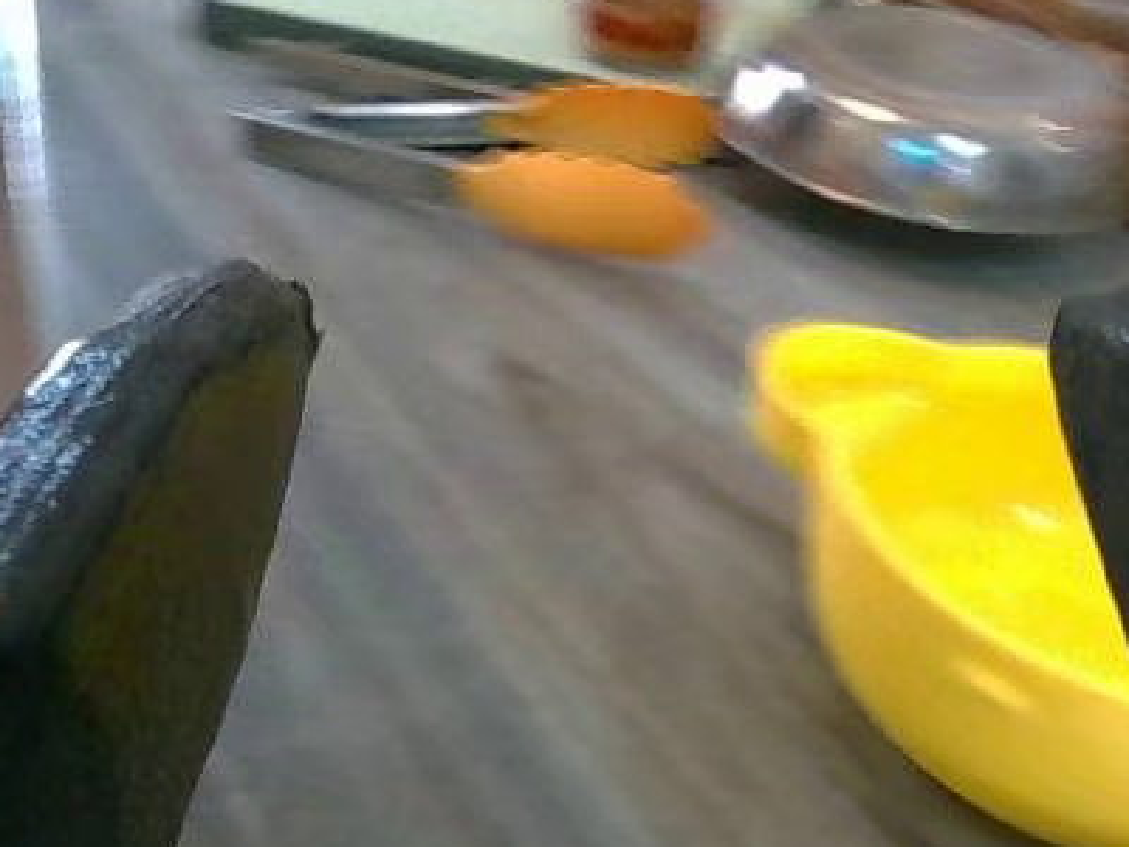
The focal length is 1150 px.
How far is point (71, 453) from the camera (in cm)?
6.6
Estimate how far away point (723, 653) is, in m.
0.23
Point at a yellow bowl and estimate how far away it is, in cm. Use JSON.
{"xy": [992, 631], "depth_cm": 17.0}
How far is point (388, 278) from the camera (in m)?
0.37
